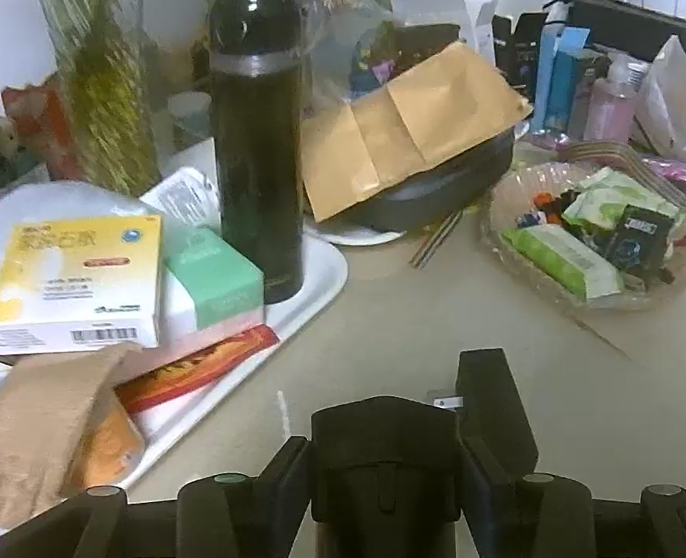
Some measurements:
Who's closer to the camera, the spot at (398, 261) or the spot at (101, 166)?

The spot at (101, 166), it seems.

How much distance separates the camera from the spot at (550, 138)?

It's roughly 66.4 centimeters from the lens.

What's the camera's distance to the spot at (657, 556)?

Looks like 6.8 centimeters.

Which is the more faraway one, the spot at (221, 298) or the spot at (488, 206)?

My answer is the spot at (488, 206).

distance from camera to the spot at (261, 263)?

Depth: 44.3 centimeters.

What is the Euclidean distance between the spot at (261, 263) and the spot at (550, 138)?

They're about 41.8 centimeters apart.

